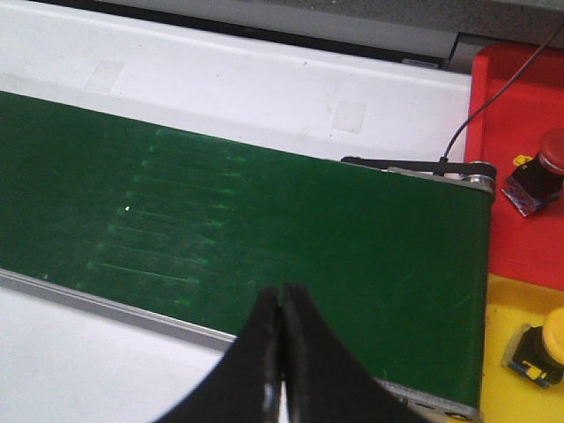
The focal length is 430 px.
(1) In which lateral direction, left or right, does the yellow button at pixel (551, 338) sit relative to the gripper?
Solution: Right
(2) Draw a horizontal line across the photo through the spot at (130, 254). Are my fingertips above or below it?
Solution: Below
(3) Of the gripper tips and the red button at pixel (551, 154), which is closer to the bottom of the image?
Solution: The gripper tips
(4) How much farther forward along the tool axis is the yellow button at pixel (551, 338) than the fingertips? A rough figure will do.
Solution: ~12 centimetres
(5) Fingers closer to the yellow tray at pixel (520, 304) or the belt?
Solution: The belt
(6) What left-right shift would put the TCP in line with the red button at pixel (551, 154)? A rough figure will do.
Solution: Right by 20 centimetres
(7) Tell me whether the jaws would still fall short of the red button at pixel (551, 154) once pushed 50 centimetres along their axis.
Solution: Nope
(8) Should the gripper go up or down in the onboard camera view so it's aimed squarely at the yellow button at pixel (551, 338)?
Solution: Down
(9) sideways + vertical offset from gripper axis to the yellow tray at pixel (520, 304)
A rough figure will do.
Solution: Right by 18 centimetres, then down by 12 centimetres
